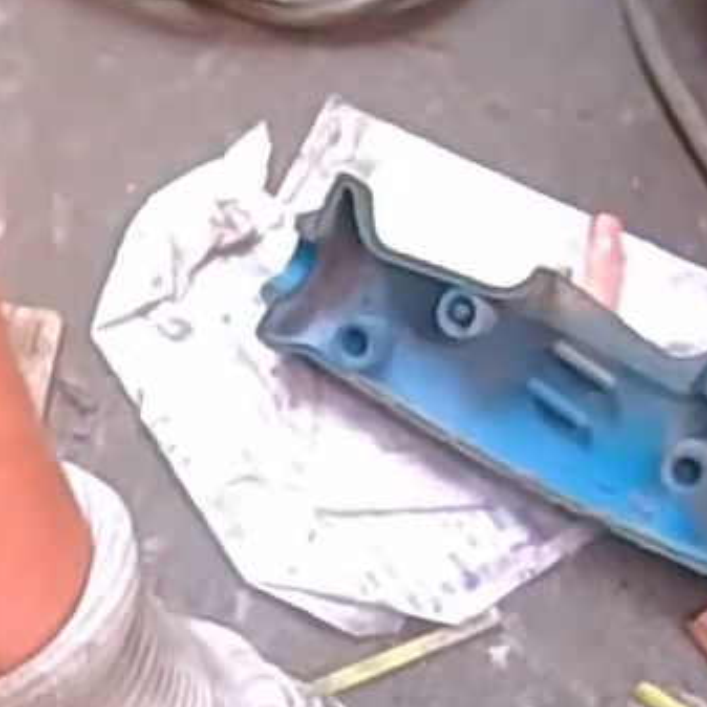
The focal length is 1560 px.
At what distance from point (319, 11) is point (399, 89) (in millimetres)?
33

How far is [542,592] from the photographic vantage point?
39.8 centimetres

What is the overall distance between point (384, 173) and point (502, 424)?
84 mm

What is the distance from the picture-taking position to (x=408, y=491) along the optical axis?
410 millimetres

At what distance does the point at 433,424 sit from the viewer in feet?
1.32

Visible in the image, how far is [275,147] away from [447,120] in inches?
1.93

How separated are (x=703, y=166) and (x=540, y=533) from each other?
0.11 m

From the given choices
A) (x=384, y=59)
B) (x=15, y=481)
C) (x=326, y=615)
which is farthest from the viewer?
(x=384, y=59)

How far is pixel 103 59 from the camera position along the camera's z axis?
1.515 ft

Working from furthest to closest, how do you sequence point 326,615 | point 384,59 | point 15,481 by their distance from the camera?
point 384,59
point 326,615
point 15,481

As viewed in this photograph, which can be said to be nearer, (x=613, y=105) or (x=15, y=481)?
(x=15, y=481)

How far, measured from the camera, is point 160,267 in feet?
1.43

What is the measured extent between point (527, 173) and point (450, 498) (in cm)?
9.4

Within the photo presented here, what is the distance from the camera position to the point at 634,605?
1.298 ft

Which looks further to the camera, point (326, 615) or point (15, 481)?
point (326, 615)

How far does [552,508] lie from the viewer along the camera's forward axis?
399 mm

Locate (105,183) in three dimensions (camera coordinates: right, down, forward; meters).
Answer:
(-0.069, -0.047, 0.449)

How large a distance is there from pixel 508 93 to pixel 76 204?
0.12 metres

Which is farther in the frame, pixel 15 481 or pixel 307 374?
pixel 307 374

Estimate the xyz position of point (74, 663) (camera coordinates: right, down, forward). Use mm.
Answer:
(-46, 51, 260)

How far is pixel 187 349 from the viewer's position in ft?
1.41

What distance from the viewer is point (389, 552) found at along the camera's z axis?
1.327ft

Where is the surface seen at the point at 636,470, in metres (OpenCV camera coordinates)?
(0.072, 0.030, 0.392)
